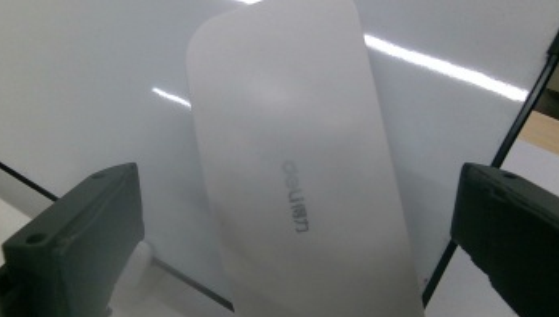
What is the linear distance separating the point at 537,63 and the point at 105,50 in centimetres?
17.1

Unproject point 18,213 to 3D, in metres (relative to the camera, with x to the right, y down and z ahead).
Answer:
(-0.143, 0.030, 0.185)

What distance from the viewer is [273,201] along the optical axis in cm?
11.7

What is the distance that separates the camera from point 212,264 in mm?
151

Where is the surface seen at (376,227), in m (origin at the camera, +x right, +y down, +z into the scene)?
(0.031, 0.022, 0.112)

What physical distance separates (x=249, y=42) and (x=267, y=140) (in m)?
0.035

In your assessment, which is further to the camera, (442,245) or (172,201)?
(172,201)

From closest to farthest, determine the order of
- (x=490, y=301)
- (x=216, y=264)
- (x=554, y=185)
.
(x=216, y=264), (x=490, y=301), (x=554, y=185)

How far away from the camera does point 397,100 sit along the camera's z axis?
12.7cm

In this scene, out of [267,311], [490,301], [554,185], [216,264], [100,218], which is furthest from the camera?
[554,185]

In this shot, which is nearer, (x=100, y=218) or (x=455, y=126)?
(x=100, y=218)

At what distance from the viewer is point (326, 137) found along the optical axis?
116mm

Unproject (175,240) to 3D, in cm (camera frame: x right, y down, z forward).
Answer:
(-4.6, 3.6, 15.3)

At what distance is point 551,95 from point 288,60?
1.458 m

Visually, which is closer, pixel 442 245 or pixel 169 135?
pixel 442 245

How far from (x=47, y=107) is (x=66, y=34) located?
0.119 feet

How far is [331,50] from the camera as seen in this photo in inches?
4.62

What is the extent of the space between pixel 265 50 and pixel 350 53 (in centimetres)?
2.9

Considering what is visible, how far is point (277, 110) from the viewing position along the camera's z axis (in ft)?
0.389

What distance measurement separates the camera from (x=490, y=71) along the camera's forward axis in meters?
0.121

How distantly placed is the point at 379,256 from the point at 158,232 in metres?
0.096

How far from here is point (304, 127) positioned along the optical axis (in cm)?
11.7

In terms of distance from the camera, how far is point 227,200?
12.0cm
